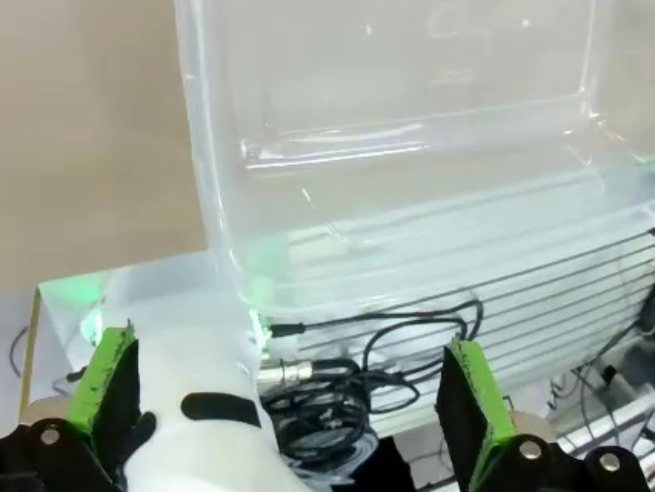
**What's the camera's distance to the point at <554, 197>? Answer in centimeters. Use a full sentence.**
The point at <554, 197> has a depth from the camera of 42.2 cm.

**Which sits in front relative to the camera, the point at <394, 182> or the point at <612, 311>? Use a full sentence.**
Between the point at <394, 182> and the point at <612, 311>, the one closer to the camera is the point at <394, 182>.

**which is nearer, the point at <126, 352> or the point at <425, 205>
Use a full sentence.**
Between the point at <126, 352> and the point at <425, 205>, the one more in the foreground is the point at <126, 352>.

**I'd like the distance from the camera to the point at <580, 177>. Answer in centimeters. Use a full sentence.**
Along the camera's viewing axis, the point at <580, 177> is 42.1 cm out.

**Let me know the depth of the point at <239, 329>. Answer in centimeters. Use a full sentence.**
Seen from the camera, the point at <239, 329> lies at a depth of 45.7 cm.

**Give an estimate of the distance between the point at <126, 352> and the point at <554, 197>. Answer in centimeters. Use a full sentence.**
The direct distance between the point at <126, 352> and the point at <554, 197> works out to 37.7 cm.

